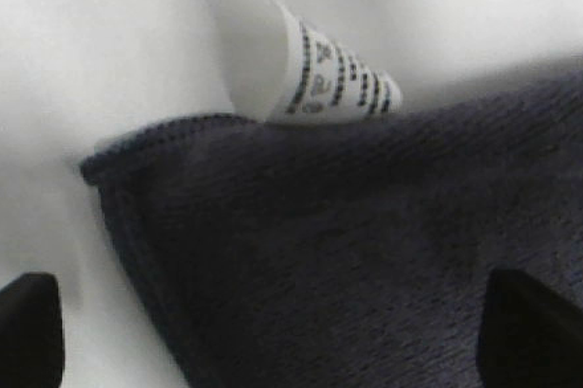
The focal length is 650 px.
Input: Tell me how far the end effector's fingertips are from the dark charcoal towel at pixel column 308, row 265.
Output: The gap is 2.1 centimetres.
